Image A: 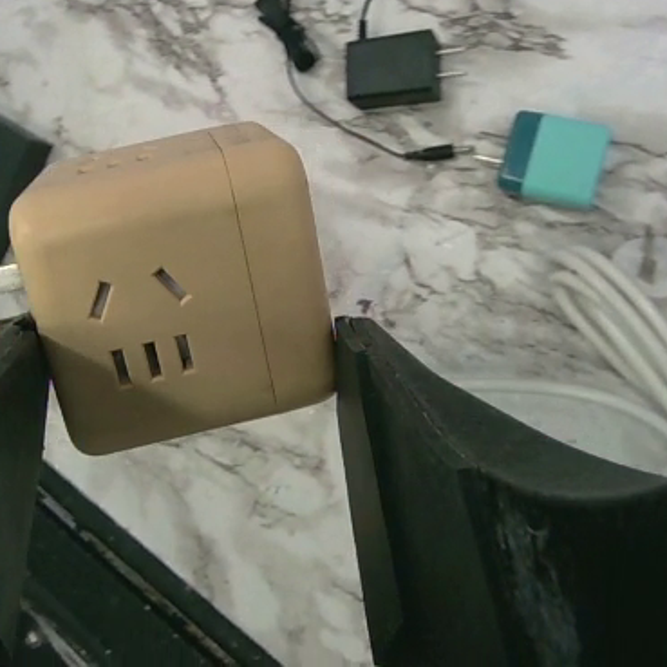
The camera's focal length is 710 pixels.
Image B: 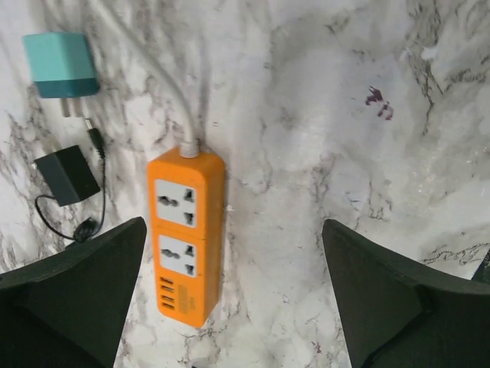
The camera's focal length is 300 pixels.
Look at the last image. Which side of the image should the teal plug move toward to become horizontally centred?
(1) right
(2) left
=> 1
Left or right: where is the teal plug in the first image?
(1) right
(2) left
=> 1
